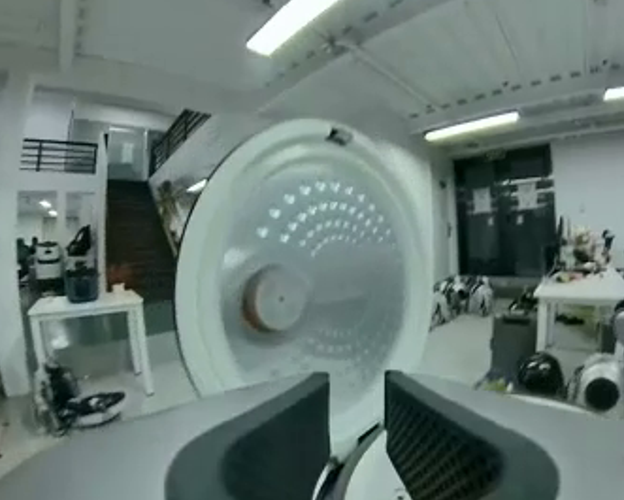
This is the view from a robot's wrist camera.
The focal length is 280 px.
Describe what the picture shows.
A gripper is in front of a large round, see-through disc with a pale rim, in a cluttered room with tables, a staircase and ceiling lights.
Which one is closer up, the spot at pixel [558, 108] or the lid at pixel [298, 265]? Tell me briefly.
The lid at pixel [298, 265], I think.
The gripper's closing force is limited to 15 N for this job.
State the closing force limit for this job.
15 N
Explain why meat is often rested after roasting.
Resting lets the juices settle back into the meat so that fewer run out when it is cut.
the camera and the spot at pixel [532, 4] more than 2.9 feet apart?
Yes
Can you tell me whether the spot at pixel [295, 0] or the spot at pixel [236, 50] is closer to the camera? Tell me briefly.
The spot at pixel [295, 0] is closer.
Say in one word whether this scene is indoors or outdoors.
Indoors
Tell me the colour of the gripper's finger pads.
The finger pads are dark grey or black.
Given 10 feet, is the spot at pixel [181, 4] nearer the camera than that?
Yes
